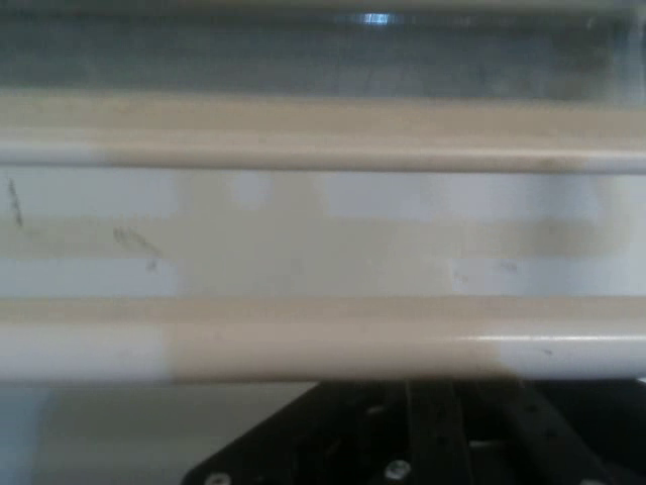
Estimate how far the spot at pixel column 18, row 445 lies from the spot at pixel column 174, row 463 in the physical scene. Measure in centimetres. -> 6.9 cm
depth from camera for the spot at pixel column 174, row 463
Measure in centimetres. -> 27.7 cm
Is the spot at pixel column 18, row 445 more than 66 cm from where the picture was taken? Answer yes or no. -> No
